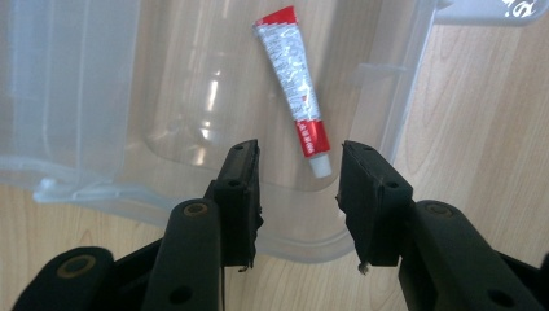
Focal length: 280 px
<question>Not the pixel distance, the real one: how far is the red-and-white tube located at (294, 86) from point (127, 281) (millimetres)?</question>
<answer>The distance is about 174 millimetres.</answer>
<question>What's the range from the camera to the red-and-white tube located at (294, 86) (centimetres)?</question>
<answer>I'd estimate 20.9 centimetres.</answer>
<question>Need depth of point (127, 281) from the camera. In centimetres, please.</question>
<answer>6.3 centimetres or so.</answer>
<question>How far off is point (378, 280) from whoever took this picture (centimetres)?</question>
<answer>Its depth is about 24.4 centimetres.</answer>
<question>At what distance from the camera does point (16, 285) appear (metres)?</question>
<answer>0.297 metres from the camera.</answer>
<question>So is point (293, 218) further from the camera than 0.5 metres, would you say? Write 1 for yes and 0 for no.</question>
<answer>0</answer>
